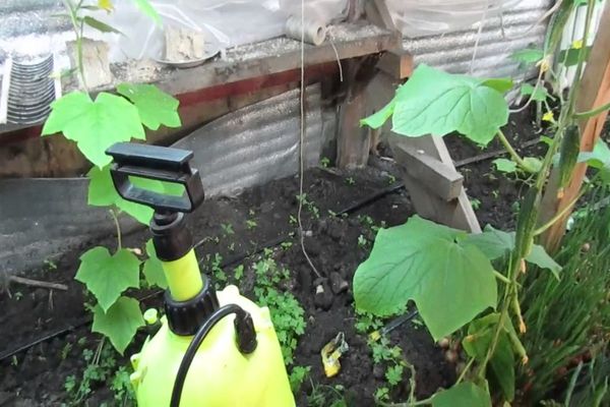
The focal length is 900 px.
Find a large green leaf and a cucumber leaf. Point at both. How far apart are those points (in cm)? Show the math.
Large green leaf: at (445, 106), depth ≈ 116.1 cm
Cucumber leaf: at (426, 276), depth ≈ 123.7 cm
Gap across the image ≈ 22.5 cm
Depth gap = 123.7 − 116.1 = 7.6 cm
Total distance = √(gap across the image² + depth gap²) = √(22.5² + 7.6²) = 23.7 cm
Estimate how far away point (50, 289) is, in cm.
168.2
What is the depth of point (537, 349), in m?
1.469
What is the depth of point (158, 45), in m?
1.699
